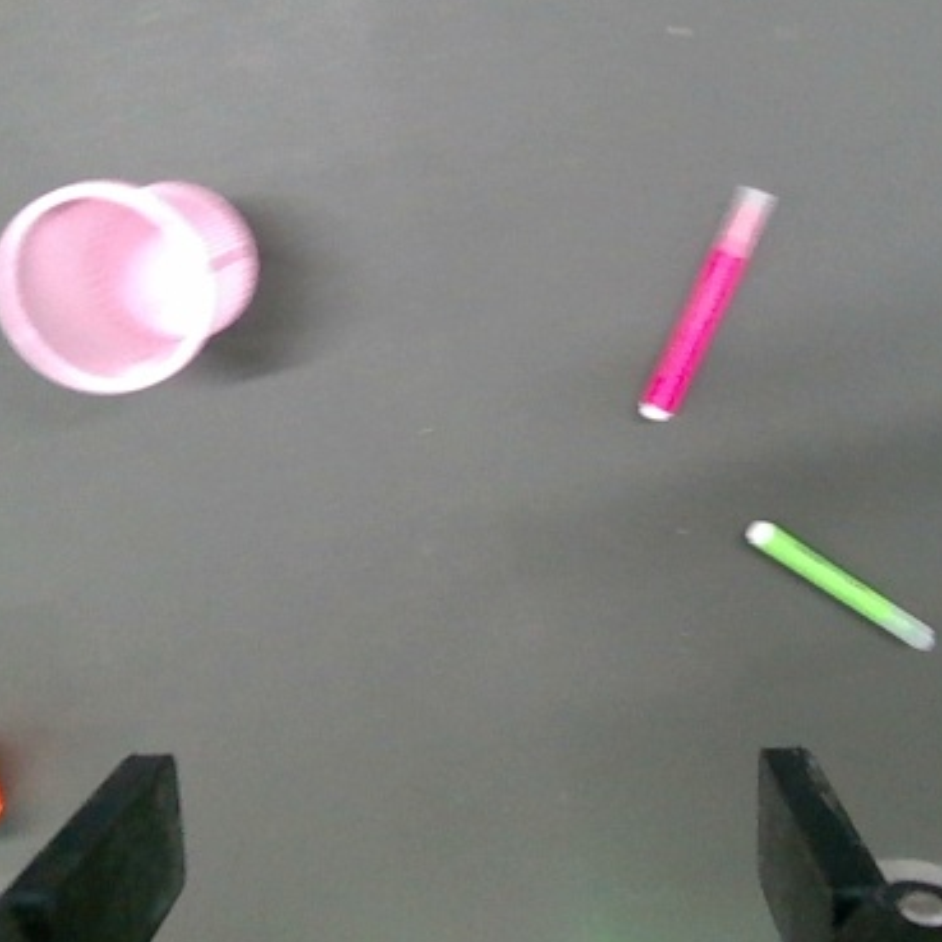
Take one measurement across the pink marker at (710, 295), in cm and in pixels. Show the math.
Real span: about 13.3 cm
Edges: (654, 419), (758, 191)
Span in the image = sqrt((758 - 654)^2 + (419 - 191)^2) = 251 px
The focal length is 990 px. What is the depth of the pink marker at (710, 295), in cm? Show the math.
Depth = focal length * real span / span in the image = 990 * 13.3 / 251 = 52.5 cm
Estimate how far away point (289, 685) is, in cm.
59.1
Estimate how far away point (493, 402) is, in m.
0.55
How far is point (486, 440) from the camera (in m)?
0.55
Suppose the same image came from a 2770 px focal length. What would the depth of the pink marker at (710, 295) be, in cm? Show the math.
Depth = focal length * real span / span in the image = 2770 * 13.3 / 251 = 146.8 cm
